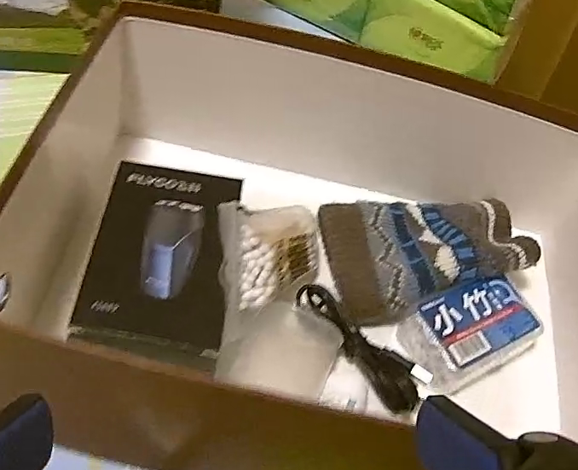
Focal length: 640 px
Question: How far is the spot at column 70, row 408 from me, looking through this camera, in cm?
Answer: Approximately 26.2 cm

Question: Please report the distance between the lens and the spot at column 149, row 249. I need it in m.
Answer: Approximately 0.343 m

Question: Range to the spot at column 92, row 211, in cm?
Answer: Approximately 40.1 cm

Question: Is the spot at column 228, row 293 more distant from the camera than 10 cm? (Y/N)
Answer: Y

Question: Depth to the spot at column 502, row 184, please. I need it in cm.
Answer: Approximately 44.6 cm

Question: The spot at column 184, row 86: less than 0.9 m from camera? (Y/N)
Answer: Y

